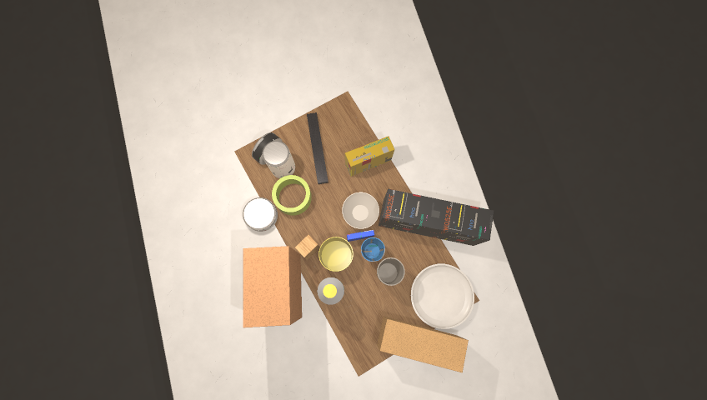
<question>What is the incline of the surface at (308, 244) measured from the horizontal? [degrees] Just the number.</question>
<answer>0</answer>
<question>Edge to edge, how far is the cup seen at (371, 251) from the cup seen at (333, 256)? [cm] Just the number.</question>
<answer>2</answer>
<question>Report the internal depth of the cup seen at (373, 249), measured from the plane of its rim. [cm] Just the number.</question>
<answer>4</answer>
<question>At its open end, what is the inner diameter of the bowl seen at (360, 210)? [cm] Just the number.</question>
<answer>9</answer>
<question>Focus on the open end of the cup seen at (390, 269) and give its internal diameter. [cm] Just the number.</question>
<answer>6</answer>
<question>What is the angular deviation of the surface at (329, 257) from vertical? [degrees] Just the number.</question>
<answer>90</answer>
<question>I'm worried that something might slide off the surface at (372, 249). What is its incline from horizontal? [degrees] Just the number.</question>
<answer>1</answer>
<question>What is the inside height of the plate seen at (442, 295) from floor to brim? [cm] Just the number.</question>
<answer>1</answer>
